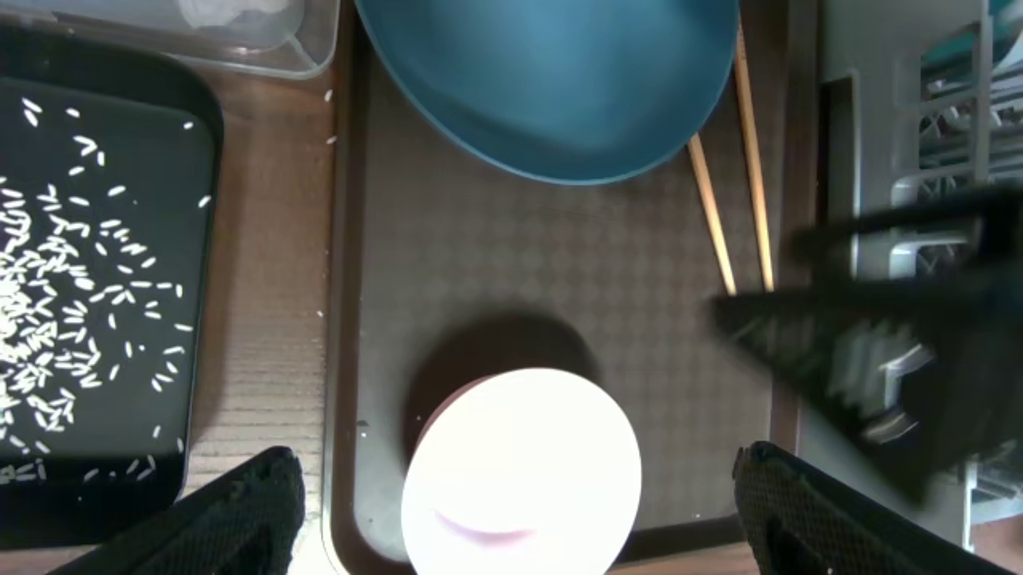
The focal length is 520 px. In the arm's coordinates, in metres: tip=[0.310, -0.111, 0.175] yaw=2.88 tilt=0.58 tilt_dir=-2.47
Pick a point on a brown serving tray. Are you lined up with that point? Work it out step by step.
Brown serving tray: at (491, 261)
Going straight down, the gripper lands at: (383, 352)
Gap right in the picture ≈ 0.056 m
Gap up in the picture ≈ 0.048 m
Picture right, in the arm's axes = (cos(yaw), sin(yaw)) = (cos(2.88), sin(2.88)) = (-0.966, 0.259)
Picture up, in the arm's axes = (-sin(yaw), cos(yaw)) = (-0.259, -0.966)
Move = gap right × picture right + gap up × picture up = 0.056 × (-0.966, 0.259) + 0.048 × (-0.259, -0.966) = (-0.067, -0.032) m
New position = tip + move = (0.310, -0.111) + (-0.067, -0.032) = (0.243, -0.143) m
Length of the move = √((-0.067)² + (-0.032)²) = 0.074 m
Lined up (within 0.02 m)? 0.074 ≥ 0.02, so no
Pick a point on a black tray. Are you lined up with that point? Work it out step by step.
Black tray: at (133, 93)
Going straight down, the gripper lands at: (383, 352)
Gap right in the picture ≈ -0.107 m
Gap up in the picture ≈ 0.115 m
Picture right, in the arm's axes = (cos(yaw), sin(yaw)) = (cos(2.88), sin(2.88)) = (-0.966, 0.259)
Picture up, in the arm's axes = (-sin(yaw), cos(yaw)) = (-0.259, -0.966)
Move = gap right × picture right + gap up × picture up = -0.107 × (-0.966, 0.259) + 0.115 × (-0.259, -0.966) = (0.074, -0.139) m
New position = tip + move = (0.310, -0.111) + (0.074, -0.139) = (0.384, -0.250) m
Length of the move = √(0.074² + (-0.139)²) = 0.157 m
Lined up (within 0.02 m)? 0.157 ≥ 0.02, so no
